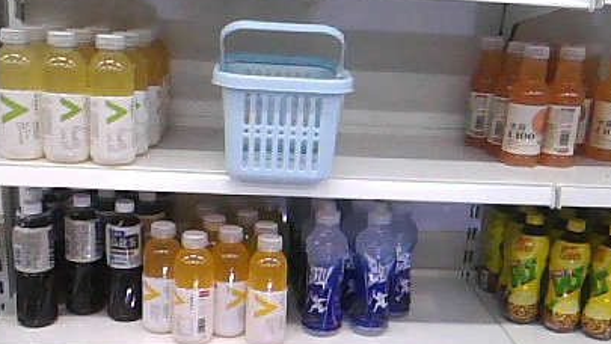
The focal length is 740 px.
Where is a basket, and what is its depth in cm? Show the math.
Pixel: (281, 100)
Edge pixels: (224, 99), (341, 106)
Span in the image = √((341 - 224)² + (106 - 99)²) = 117 px
Actual span ≈ 16.2 cm
Depth = focal length × actual span / span in the image = 740 × 16.2 / 117 = 102.5 cm
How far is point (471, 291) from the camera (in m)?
1.484
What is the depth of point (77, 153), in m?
1.083
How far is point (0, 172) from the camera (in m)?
1.062
